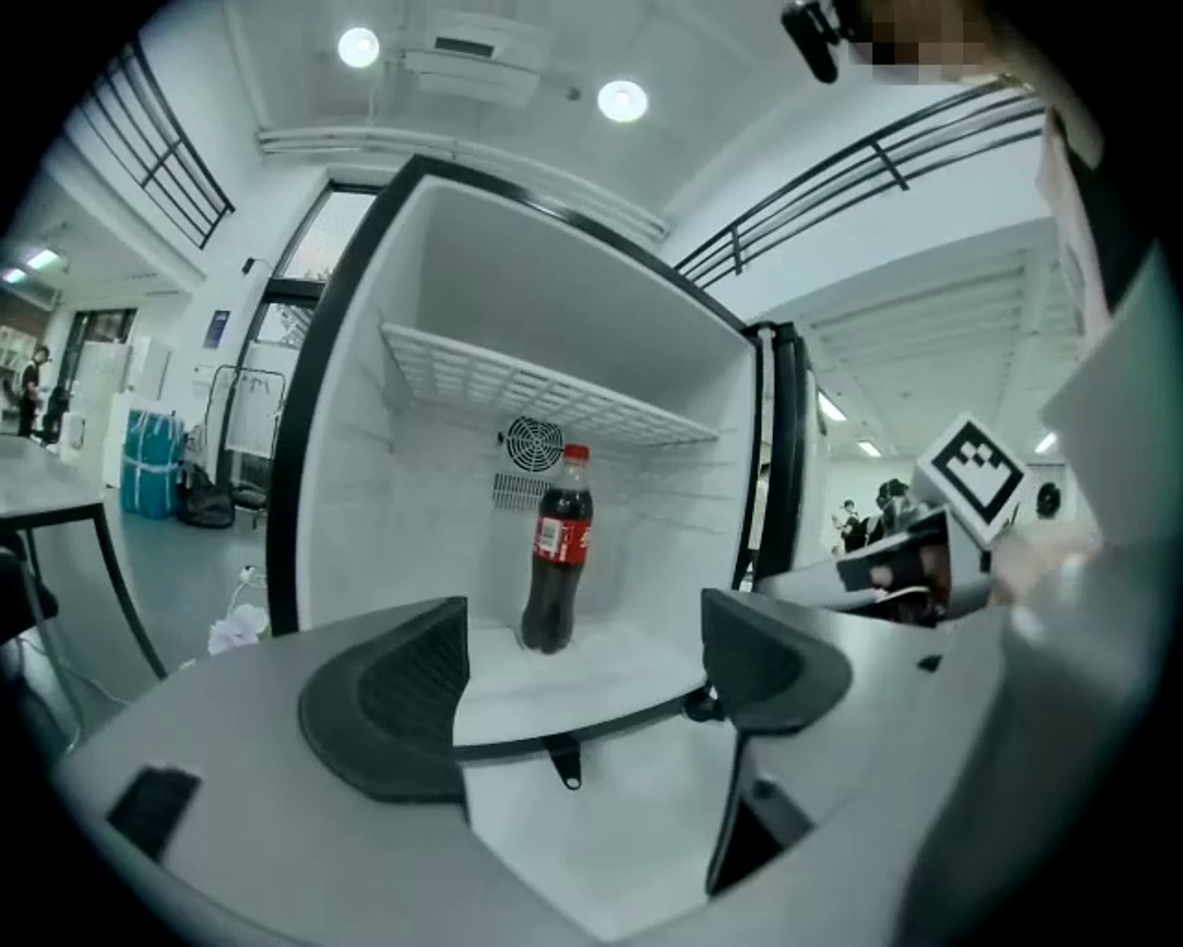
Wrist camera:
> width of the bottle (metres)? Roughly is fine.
Around 0.06 m across.
